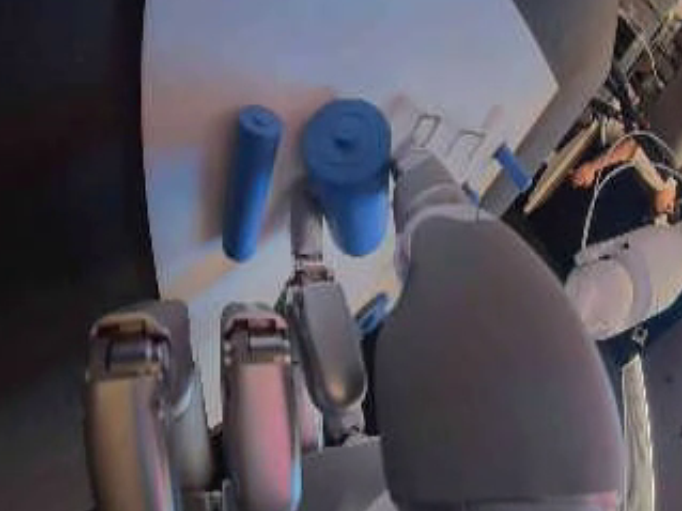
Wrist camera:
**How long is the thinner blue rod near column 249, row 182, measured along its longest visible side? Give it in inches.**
1.8 in

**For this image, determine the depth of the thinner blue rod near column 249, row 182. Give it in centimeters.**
8.3 cm

